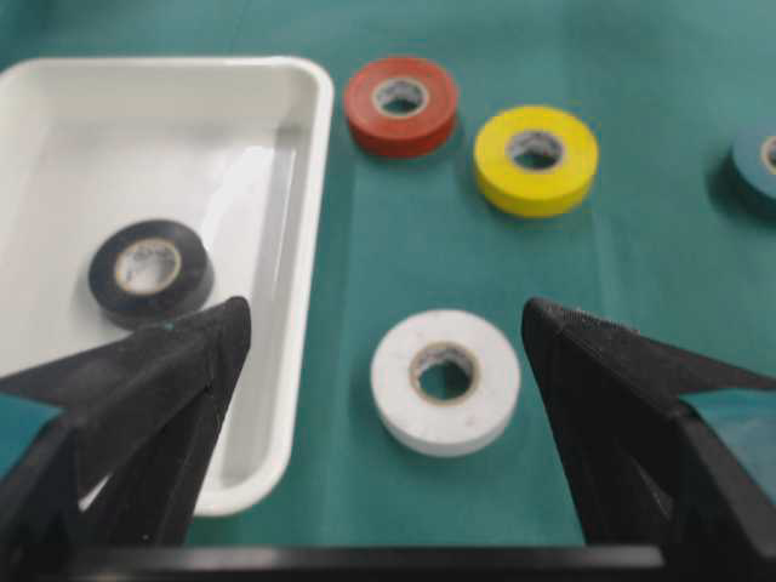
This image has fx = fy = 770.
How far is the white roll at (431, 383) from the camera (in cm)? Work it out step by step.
Real size: about 7.5 cm
Opposite edges: (371, 383), (519, 383)
Apparent size = 519 - 371 = 148 px
Distance from the camera = focal length * real size / apparent size = 770 * 7.5 / 148 = 39.0 cm
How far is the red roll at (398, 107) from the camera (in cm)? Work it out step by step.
Real size: about 7.2 cm
Opposite edges: (344, 107), (456, 107)
Apparent size = 456 - 344 = 112 px
Distance from the camera = focal length * real size / apparent size = 770 * 7.2 / 112 = 49.5 cm
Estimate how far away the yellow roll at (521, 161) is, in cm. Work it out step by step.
Real size: about 7.3 cm
Opposite edges: (474, 161), (597, 161)
Apparent size = 597 - 474 = 123 px
Distance from the camera = focal length * real size / apparent size = 770 * 7.3 / 123 = 45.7 cm
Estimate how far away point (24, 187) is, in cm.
49.7
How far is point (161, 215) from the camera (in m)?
0.48
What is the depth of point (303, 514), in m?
0.38
